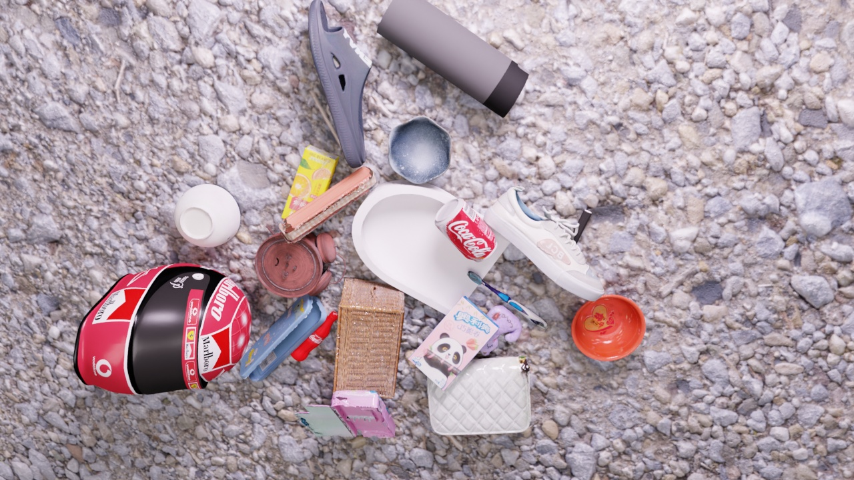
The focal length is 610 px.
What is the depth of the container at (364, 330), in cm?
110.7
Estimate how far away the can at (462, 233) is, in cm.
103.0
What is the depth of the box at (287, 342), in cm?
113.8
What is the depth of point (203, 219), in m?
1.050
